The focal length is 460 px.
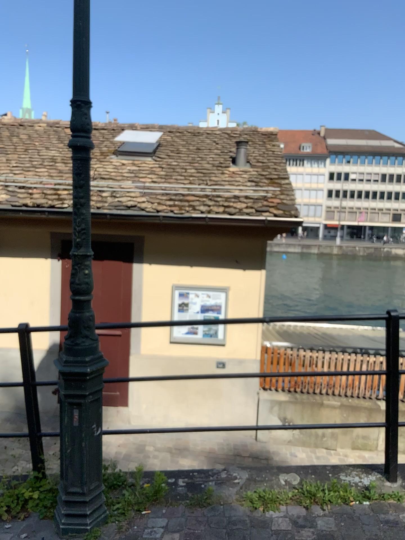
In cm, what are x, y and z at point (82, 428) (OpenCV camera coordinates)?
(-58, 77, 220)

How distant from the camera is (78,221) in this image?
6.86ft

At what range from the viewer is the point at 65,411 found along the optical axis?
2168 mm

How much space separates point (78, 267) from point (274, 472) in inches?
64.5

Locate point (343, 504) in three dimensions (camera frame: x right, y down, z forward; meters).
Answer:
(0.73, 1.23, 2.38)

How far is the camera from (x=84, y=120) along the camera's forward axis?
197 cm

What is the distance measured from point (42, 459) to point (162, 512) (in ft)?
2.58

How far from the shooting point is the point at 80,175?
6.61 feet

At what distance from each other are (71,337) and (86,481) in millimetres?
727

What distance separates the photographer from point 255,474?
264 centimetres

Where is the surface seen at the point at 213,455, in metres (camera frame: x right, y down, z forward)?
(0.06, 1.17, 2.84)

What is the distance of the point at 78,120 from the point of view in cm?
203

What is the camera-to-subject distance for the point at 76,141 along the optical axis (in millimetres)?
1963

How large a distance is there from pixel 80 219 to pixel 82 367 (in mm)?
694

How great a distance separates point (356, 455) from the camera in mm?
2758

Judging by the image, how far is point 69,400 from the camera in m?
2.16

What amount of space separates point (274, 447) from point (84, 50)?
2455 mm
